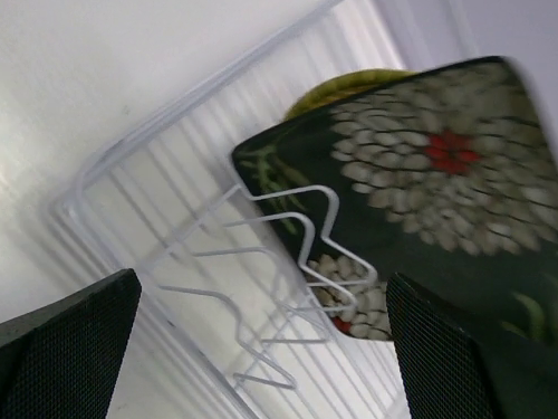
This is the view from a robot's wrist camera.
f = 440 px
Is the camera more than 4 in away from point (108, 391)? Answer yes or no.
Yes.
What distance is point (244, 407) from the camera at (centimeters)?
Its depth is about 32.7 cm.
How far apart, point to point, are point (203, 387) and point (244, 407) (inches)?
They're about 1.6 in apart.
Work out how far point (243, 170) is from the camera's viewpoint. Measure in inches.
The camera is 11.8 in from point (243, 170).
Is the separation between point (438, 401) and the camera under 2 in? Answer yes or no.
No.
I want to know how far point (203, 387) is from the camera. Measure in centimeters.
Its depth is about 30.8 cm.
